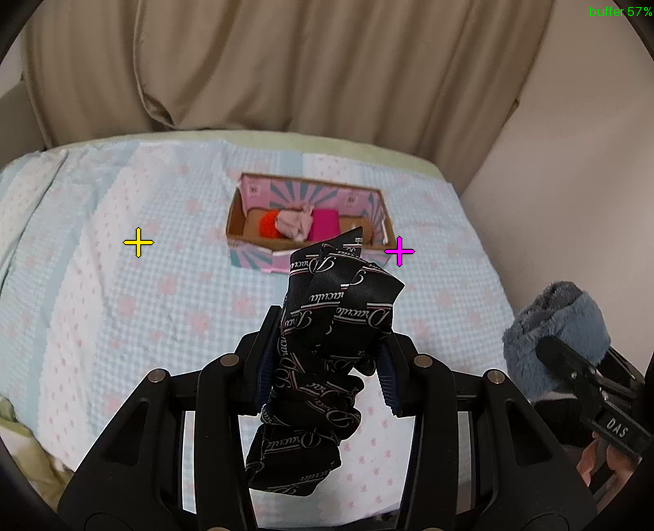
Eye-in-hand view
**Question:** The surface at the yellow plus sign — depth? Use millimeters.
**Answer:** around 457mm

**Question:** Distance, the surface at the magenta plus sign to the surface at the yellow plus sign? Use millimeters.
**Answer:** around 624mm

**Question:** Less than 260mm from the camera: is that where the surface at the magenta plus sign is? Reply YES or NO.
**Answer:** NO

